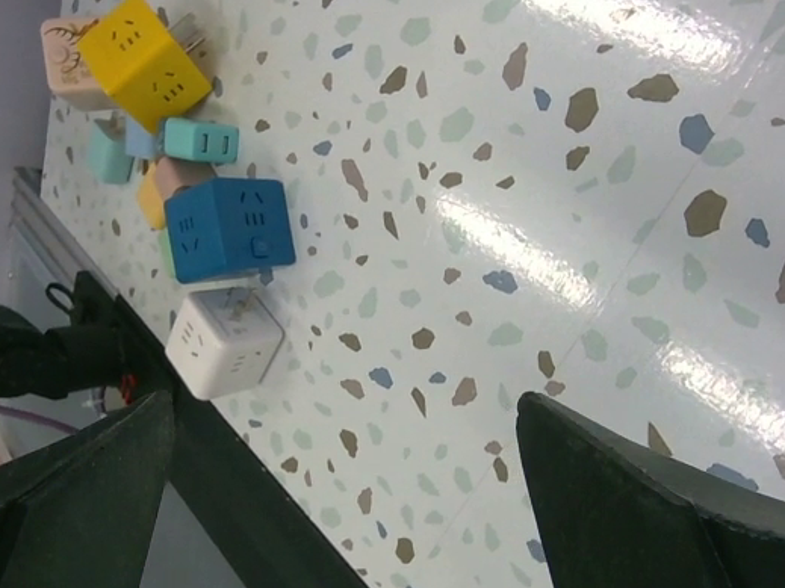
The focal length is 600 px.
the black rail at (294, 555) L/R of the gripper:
Left.
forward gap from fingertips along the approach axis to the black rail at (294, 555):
79 mm.
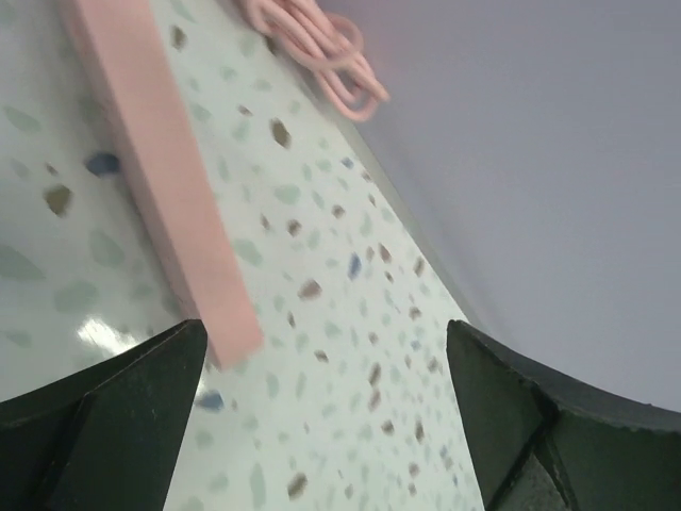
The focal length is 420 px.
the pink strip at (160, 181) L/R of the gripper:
Left.
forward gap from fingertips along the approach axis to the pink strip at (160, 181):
86 mm.
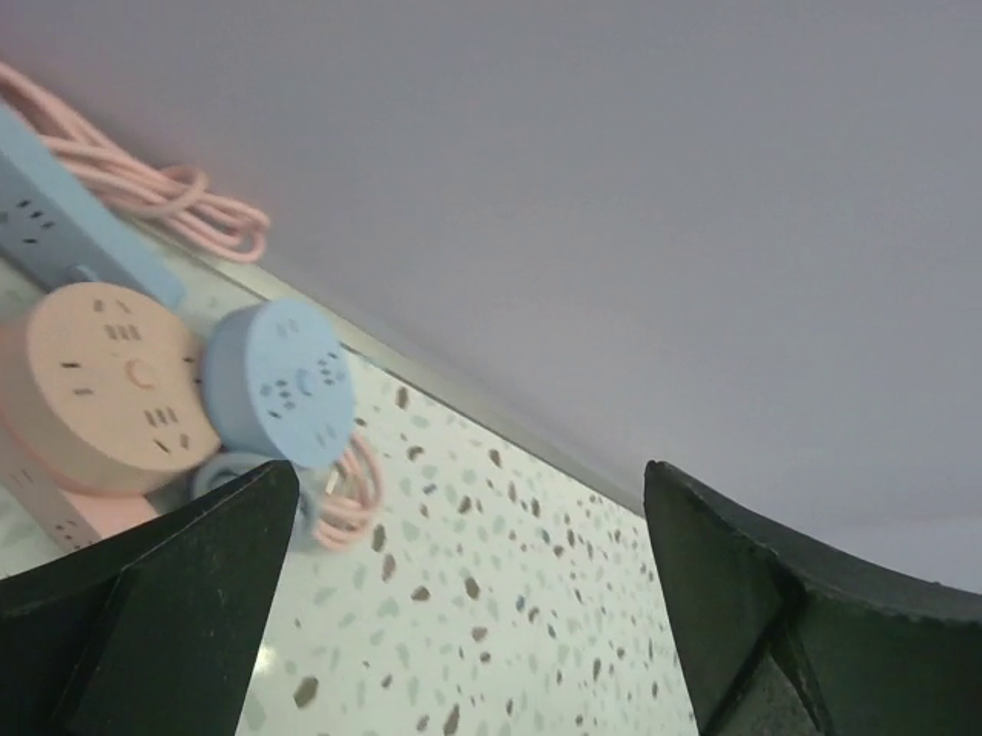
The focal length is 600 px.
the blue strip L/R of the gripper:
Left.
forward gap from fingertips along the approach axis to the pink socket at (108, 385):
95 mm.
